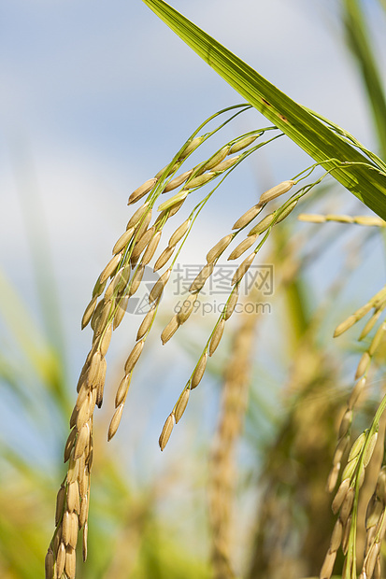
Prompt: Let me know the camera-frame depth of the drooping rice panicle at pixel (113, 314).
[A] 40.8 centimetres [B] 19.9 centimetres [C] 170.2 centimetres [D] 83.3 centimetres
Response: [B]

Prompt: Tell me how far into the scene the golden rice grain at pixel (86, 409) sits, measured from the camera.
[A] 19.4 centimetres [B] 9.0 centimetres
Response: [A]

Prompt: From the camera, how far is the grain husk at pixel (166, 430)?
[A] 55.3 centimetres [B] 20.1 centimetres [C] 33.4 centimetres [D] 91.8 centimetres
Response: [B]

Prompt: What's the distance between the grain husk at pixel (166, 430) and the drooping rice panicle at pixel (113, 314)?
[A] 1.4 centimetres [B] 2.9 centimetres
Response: [B]

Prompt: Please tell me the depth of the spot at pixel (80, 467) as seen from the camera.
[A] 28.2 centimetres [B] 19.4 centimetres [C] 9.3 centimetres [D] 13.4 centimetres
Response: [B]

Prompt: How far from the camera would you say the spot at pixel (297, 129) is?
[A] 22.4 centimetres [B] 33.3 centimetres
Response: [A]

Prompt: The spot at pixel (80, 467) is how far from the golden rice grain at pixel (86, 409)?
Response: 1.3 centimetres.

